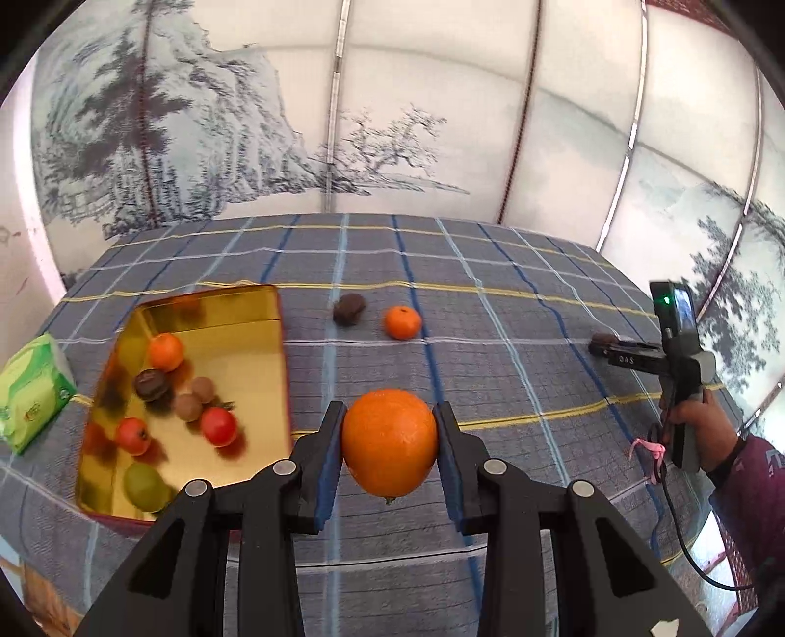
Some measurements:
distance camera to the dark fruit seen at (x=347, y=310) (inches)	13
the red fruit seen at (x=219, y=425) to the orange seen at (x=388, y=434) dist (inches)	7
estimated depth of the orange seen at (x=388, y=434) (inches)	4
